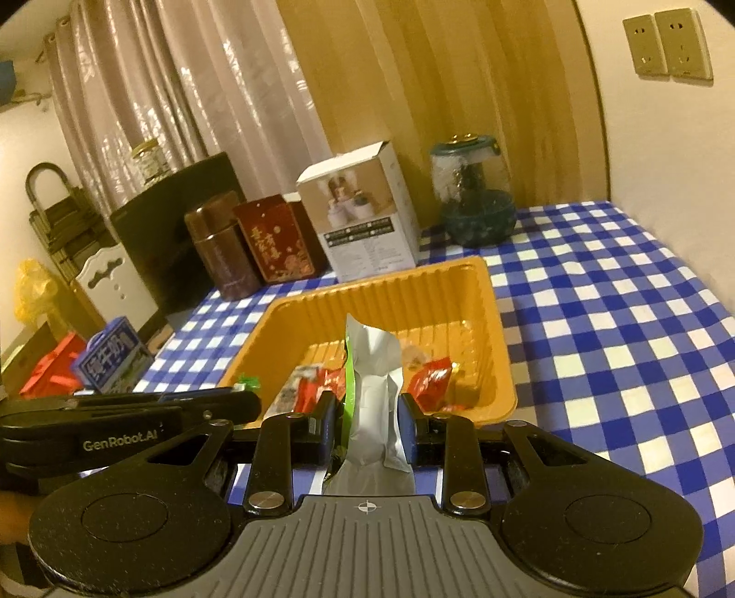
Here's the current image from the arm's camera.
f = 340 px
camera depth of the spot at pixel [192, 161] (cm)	137.9
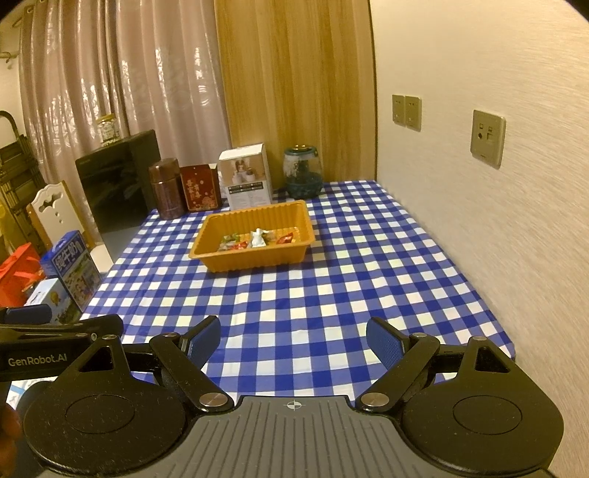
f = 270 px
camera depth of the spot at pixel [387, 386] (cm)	6.2
